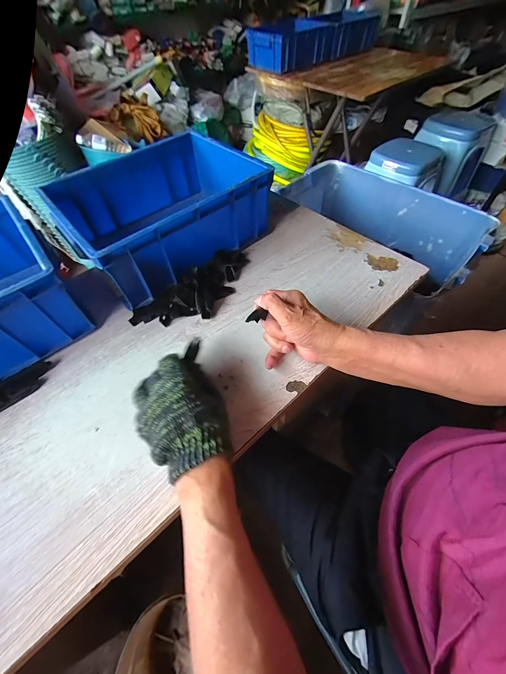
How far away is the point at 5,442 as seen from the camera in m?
0.351

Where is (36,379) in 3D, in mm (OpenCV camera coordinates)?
(-315, 62, 393)

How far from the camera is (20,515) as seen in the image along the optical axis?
303 millimetres

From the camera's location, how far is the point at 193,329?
1.444 ft

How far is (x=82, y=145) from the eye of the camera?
45.57 inches

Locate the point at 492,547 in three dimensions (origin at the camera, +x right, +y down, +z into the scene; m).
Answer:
(0.185, 0.163, 0.209)

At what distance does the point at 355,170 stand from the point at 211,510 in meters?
0.943

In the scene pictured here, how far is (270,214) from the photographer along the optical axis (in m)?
0.585

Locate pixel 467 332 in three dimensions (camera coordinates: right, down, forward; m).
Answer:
(0.250, -0.005, 0.315)

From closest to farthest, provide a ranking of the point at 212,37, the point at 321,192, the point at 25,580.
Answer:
1. the point at 25,580
2. the point at 321,192
3. the point at 212,37

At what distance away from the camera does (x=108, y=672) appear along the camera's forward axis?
751 mm

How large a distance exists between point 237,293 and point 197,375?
197 mm

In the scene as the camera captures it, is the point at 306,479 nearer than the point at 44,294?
No

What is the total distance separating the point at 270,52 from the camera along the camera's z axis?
1.185m

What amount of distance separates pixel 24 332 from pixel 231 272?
324 millimetres

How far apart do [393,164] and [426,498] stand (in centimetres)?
155.1

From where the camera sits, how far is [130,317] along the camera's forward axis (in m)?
0.458

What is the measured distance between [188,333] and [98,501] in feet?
0.793

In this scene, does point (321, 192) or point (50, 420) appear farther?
point (321, 192)

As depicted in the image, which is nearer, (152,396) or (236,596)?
(236,596)

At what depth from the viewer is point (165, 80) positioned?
1767 millimetres

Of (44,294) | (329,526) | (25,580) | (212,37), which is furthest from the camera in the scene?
(212,37)

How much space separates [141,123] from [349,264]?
1815mm
